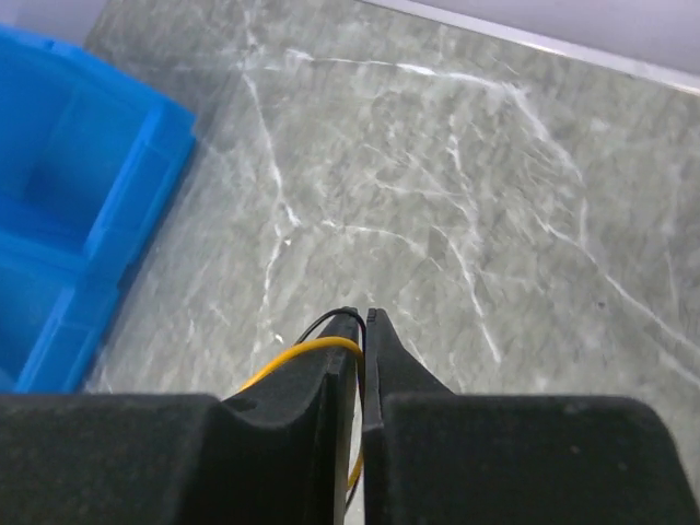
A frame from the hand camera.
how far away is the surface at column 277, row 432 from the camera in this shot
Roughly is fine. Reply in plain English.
That's 4 cm.
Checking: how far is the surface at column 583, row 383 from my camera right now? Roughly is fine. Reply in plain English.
Estimated at 25 cm.
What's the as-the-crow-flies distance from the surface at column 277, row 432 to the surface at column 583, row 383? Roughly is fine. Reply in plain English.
About 26 cm apart.
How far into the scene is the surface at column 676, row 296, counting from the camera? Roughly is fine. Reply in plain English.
It's roughly 24 cm from the lens.
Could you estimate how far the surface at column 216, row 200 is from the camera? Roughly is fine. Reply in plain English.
Looks like 41 cm.
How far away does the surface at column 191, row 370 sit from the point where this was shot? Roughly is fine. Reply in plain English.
The surface at column 191, row 370 sits about 38 cm away.
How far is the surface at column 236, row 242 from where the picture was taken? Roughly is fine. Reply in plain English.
The depth is 39 cm.
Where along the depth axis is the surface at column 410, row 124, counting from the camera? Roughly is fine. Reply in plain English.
The camera is 34 cm from the surface at column 410, row 124.
